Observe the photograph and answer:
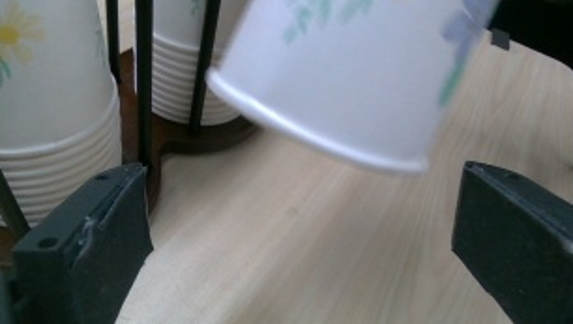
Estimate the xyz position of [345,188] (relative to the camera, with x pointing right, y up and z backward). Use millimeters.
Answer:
(35, -16, -250)

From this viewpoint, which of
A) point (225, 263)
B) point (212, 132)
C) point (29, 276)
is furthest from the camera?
point (212, 132)

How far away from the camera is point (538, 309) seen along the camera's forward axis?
7.3cm

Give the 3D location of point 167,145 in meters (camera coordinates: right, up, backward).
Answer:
(-0.067, 0.010, -0.225)

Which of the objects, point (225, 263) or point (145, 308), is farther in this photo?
point (225, 263)

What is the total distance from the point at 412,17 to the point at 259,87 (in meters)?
0.037

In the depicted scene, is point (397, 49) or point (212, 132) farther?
point (212, 132)

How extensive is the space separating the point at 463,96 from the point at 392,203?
174mm

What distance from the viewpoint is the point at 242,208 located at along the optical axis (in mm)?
219

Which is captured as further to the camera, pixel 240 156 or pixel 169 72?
pixel 240 156

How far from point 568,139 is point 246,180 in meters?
0.302

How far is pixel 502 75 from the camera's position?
0.425 m

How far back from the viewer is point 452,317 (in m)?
0.206

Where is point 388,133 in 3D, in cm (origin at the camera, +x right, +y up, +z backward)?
(2.4, 0.7, -9.9)

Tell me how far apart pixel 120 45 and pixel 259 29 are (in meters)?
0.236

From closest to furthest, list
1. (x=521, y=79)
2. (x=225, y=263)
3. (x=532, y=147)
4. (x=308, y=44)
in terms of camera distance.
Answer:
(x=308, y=44) < (x=225, y=263) < (x=532, y=147) < (x=521, y=79)

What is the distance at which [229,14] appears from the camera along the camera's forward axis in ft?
0.641

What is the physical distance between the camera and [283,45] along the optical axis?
0.307 feet

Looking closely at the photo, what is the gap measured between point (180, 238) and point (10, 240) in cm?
7.2

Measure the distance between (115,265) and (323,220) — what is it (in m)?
0.165

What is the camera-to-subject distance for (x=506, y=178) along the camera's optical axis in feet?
0.288

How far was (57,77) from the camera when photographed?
132 mm

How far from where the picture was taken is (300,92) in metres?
0.094
